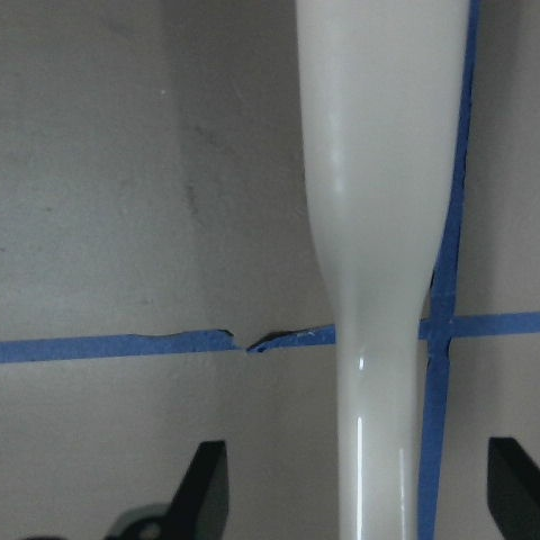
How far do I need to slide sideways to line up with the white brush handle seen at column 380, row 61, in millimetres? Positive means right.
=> 2
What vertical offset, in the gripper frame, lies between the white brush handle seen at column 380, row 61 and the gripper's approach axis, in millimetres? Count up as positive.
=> 109
